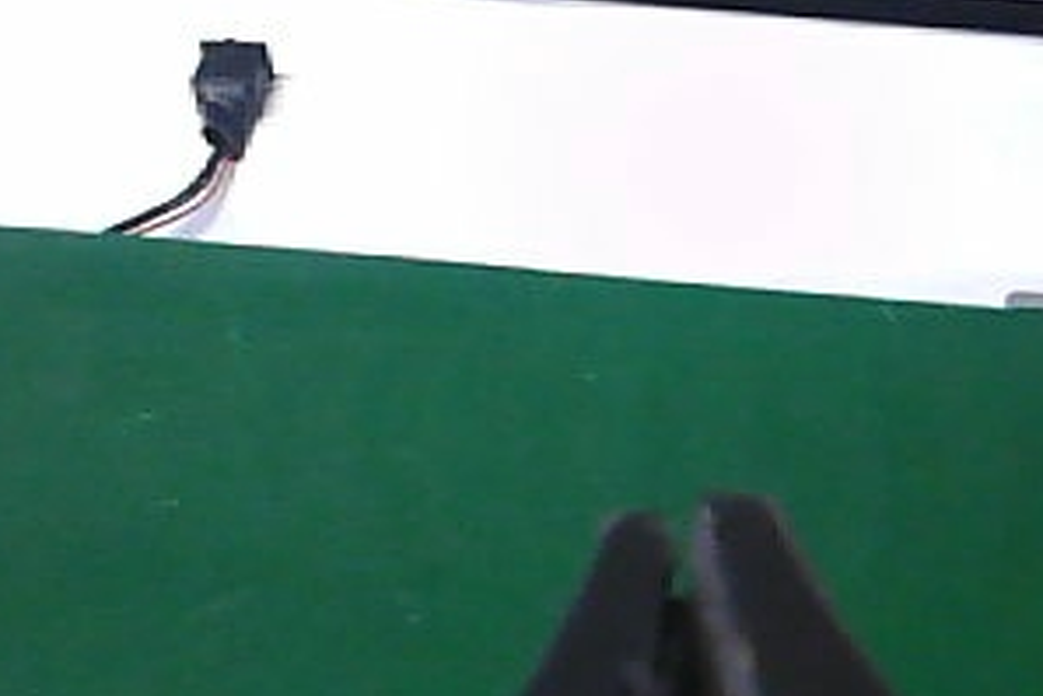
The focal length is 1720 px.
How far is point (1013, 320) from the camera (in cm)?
38.0
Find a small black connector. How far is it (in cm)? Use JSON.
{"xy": [236, 75], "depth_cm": 51.6}
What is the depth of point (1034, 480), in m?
0.353
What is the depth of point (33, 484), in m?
0.353
